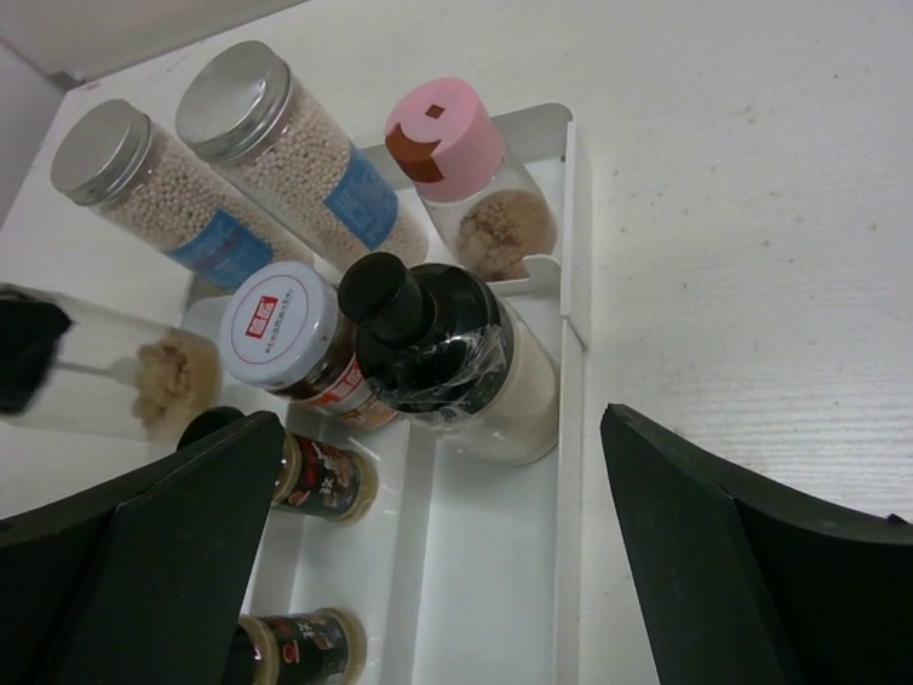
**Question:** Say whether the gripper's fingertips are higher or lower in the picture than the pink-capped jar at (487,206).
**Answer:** lower

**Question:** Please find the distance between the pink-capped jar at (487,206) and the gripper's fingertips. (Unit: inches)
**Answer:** roughly 6.0 inches

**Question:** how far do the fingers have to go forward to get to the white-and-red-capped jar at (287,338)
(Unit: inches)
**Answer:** roughly 3.2 inches

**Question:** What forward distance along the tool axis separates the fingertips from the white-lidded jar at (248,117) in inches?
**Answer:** roughly 5.7 inches

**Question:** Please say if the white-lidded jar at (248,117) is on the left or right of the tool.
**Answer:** left

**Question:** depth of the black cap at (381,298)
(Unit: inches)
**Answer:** roughly 6.8 inches

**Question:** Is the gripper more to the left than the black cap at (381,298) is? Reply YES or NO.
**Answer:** NO

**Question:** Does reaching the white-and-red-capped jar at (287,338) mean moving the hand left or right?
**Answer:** left

